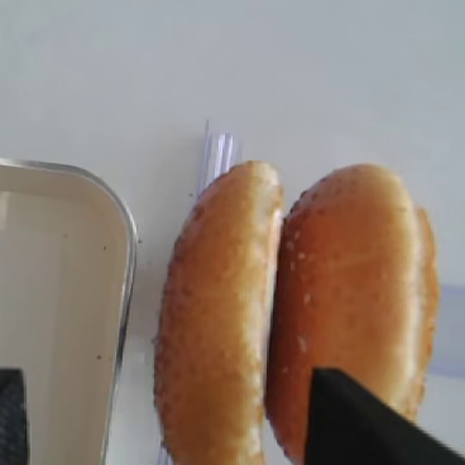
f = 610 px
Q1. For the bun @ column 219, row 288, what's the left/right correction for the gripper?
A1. 12 mm to the right.

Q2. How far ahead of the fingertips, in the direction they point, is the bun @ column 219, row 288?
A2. Approximately 19 mm.

